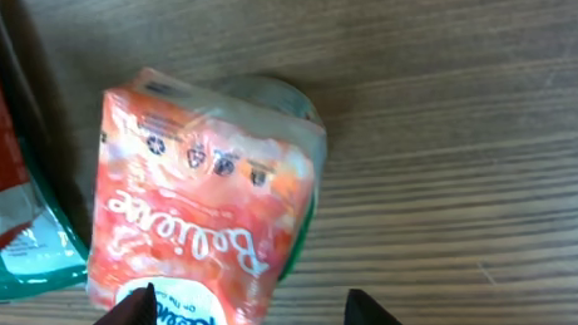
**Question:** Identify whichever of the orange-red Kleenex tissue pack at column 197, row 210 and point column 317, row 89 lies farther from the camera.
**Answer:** point column 317, row 89

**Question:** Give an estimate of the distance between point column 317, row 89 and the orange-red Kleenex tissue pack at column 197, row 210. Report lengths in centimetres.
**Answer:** about 11.1 cm

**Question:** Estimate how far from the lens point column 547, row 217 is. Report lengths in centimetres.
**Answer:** about 19.9 cm

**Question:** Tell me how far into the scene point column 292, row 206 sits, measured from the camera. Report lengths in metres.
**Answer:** about 0.093 m

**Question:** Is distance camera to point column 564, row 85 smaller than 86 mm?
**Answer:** no

